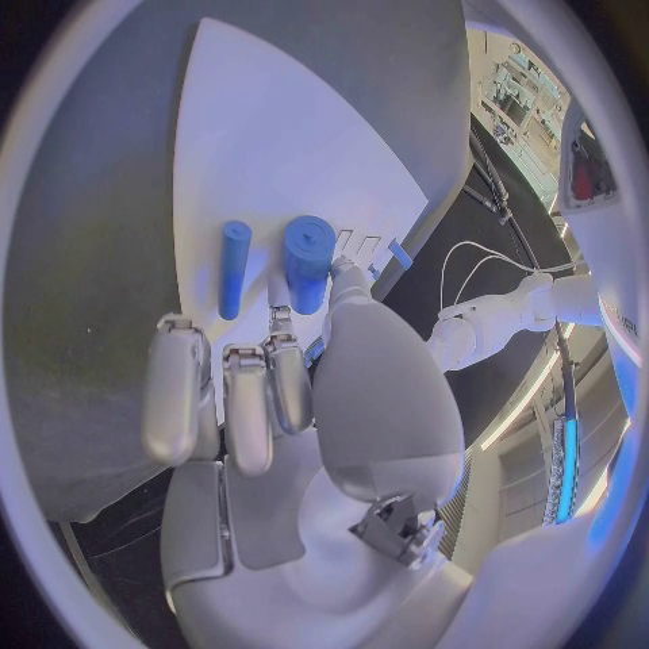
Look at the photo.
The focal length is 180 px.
Looking at point [357, 162] and point [349, 129], the one further back is point [357, 162].
The slimmer blue cylinder at [233, 267] has a depth from the camera of 82 mm.
Between point [208, 249] and the slimmer blue cylinder at [233, 267], the distance is 16 mm.
Point [235, 299] lies at roughly 97 mm from the camera.
Measured from the camera, the closer of point [383, 204] and point [241, 267] is point [241, 267].
From where the picture was taken, point [162, 280] is about 73 mm away.
In camera coordinates, point [208, 249] has a depth of 81 mm.
The Euclidean distance from point [162, 280] to point [241, 267] measures 44 mm.
